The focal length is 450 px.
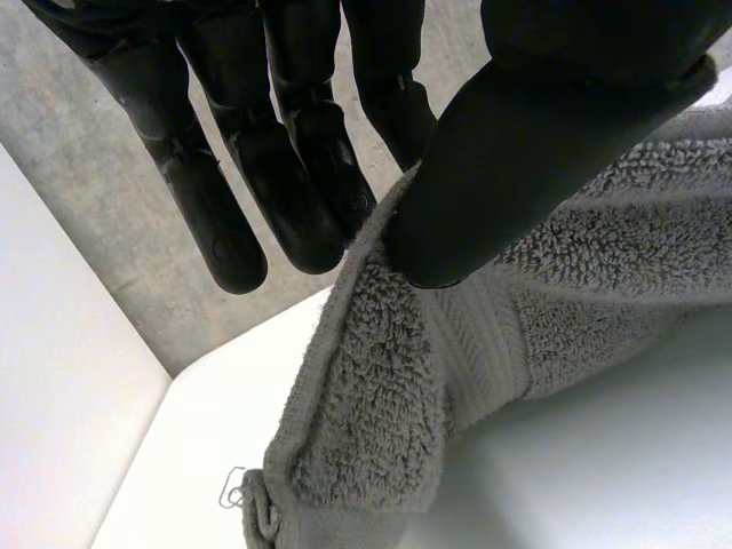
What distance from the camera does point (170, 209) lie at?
1.921 feet

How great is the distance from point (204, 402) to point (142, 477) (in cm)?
9.7

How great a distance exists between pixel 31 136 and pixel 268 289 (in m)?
0.338

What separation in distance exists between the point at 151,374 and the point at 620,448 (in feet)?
1.766

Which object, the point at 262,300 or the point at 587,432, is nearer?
the point at 587,432

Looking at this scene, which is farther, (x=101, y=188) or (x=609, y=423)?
(x=101, y=188)

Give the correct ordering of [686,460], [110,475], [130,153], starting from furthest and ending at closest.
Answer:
[130,153]
[110,475]
[686,460]

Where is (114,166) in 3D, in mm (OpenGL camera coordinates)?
(-317, 141, -560)

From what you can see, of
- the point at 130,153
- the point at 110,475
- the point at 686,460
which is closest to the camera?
the point at 686,460

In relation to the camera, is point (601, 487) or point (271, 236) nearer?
point (601, 487)

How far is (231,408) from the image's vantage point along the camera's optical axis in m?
0.427

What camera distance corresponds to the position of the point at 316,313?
0.568m

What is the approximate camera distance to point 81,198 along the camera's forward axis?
0.561 m

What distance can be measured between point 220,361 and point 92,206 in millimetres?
256

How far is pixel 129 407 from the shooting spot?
1.605 ft

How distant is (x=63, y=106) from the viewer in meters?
0.533

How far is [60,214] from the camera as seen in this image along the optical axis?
0.560 m

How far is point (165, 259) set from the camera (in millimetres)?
598

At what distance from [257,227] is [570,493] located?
511mm

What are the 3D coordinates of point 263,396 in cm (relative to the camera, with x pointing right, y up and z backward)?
(-9.7, -11.0, -41.9)

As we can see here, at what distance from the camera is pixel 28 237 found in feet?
1.599

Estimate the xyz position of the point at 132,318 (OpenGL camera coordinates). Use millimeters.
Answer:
(-319, -55, -606)

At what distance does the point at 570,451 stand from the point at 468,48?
1.867 feet
